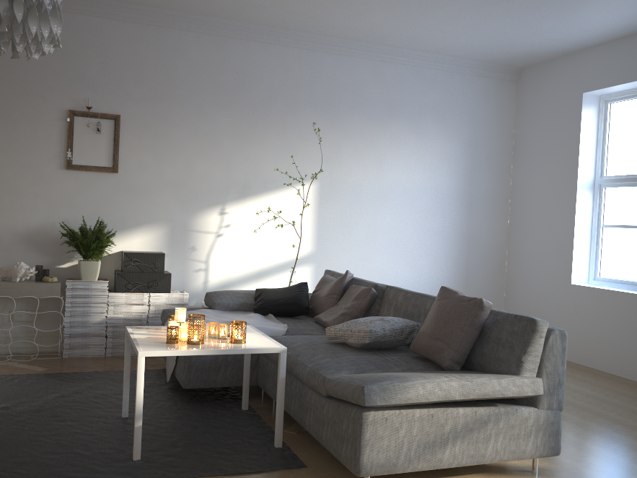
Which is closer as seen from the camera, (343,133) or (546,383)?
(546,383)

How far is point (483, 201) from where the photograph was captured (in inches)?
256

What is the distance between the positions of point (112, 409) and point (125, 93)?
8.78 ft

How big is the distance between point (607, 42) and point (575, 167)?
1.08m

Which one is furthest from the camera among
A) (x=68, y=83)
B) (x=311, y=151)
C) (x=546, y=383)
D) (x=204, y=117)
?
(x=311, y=151)

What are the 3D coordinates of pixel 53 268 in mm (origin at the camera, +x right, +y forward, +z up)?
(-2096, 5046, -236)

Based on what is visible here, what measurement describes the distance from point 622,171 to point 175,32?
13.2 feet

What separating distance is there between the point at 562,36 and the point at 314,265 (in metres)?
2.89

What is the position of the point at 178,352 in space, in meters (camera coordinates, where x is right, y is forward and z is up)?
(-0.65, 2.98, -0.53)

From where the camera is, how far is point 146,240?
530cm

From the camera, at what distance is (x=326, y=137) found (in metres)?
5.84

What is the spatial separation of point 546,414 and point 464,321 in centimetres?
56

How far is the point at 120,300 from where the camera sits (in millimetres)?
4991

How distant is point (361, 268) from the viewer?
6.03 meters

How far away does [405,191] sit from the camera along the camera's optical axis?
616 cm

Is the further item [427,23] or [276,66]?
[276,66]

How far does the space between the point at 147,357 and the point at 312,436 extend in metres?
2.10

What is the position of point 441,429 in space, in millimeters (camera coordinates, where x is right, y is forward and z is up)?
(532, 2762, -820)

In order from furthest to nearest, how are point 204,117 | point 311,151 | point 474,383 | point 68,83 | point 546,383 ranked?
point 311,151
point 204,117
point 68,83
point 546,383
point 474,383

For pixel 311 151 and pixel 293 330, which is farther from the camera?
pixel 311 151

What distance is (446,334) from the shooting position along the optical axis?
317 centimetres

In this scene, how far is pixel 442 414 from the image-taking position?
2761 millimetres

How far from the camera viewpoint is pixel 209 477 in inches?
110
